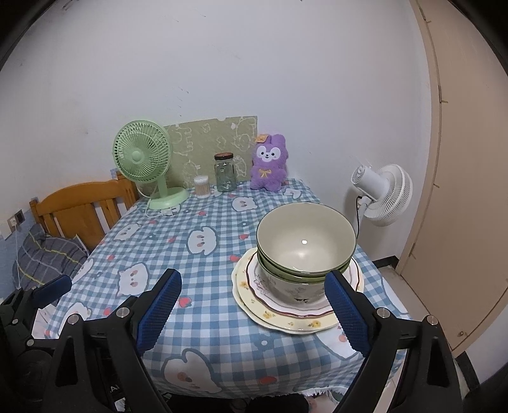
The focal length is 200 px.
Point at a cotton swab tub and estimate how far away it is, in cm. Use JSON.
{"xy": [202, 186], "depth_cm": 67.8}
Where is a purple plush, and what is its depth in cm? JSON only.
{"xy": [269, 166], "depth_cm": 68.7}
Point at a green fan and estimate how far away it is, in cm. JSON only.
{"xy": [143, 162], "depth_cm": 51.8}
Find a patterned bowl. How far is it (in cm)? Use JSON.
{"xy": [285, 287], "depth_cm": 21.9}
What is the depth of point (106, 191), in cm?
72.3
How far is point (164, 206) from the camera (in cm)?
64.6
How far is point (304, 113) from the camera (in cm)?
70.3
